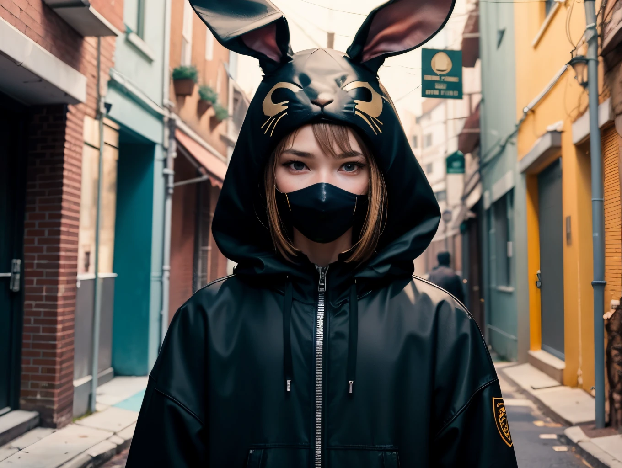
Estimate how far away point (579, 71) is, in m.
5.16
